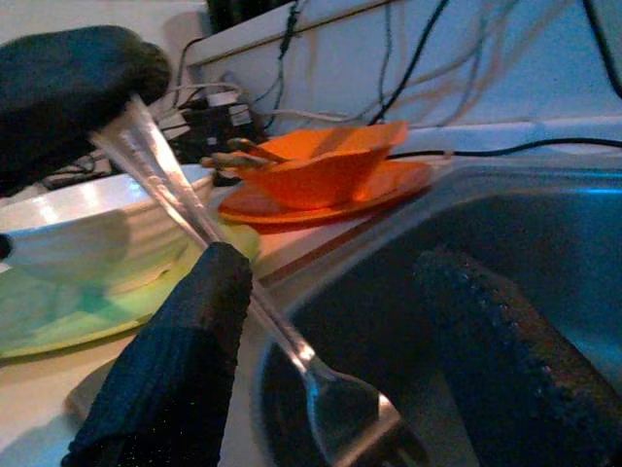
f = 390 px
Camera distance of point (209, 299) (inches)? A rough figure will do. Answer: 3
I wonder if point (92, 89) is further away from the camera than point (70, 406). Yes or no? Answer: No.
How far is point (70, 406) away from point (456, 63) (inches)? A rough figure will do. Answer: 19
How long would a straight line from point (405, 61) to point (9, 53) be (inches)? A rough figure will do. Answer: 18
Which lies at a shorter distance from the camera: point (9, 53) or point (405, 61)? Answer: point (9, 53)
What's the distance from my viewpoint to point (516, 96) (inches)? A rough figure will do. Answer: 17
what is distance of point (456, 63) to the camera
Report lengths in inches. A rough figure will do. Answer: 18
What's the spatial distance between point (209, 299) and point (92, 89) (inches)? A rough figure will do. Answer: 3
